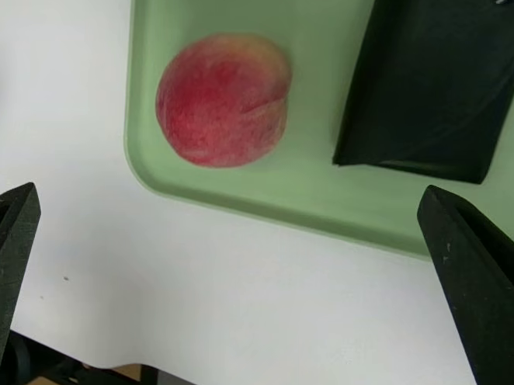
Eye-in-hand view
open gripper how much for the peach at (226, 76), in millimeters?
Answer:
It's about 66 millimeters across.
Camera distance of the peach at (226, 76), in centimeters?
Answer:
Roughly 23.8 centimeters.
